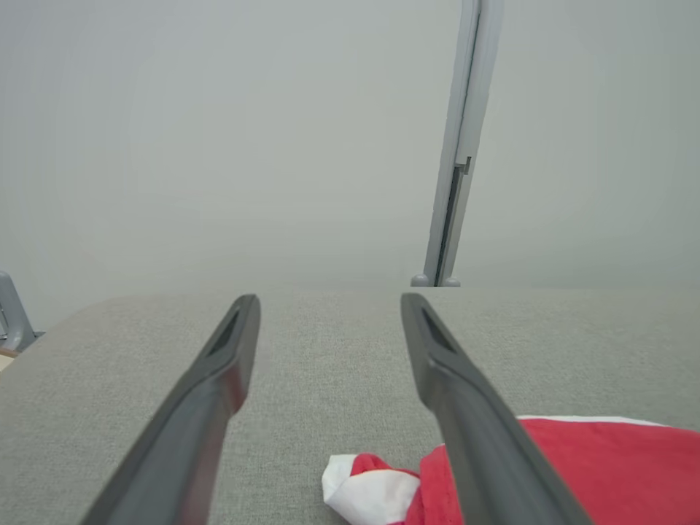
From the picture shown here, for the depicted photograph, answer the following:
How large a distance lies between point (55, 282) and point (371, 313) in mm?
799

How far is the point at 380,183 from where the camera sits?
742 millimetres

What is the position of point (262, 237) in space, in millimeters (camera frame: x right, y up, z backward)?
(-190, 54, -772)

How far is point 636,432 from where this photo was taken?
211 millimetres

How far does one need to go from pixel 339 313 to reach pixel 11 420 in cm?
31.1

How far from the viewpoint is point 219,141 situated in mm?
688

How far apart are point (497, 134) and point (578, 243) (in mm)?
323

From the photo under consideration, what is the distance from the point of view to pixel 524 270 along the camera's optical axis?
0.83 meters

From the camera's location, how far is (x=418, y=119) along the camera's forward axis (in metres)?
0.70

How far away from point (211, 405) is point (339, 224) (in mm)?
713

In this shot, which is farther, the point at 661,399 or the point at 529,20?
the point at 529,20

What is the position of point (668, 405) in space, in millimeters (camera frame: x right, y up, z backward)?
(269, -120, -292)

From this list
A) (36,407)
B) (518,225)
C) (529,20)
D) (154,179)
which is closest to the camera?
(36,407)

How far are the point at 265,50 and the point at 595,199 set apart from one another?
72.1 cm

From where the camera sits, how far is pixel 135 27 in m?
0.60

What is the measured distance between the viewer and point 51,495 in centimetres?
20.8

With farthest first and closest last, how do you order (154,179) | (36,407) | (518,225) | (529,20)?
(518,225)
(154,179)
(529,20)
(36,407)

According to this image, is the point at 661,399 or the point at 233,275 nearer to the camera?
the point at 661,399

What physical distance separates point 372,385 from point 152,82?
666 millimetres

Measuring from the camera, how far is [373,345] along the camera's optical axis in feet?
1.18

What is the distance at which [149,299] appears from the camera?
466mm

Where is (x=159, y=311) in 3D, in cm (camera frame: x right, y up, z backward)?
(-23.5, -6.1, -42.8)

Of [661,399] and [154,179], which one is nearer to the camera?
[661,399]
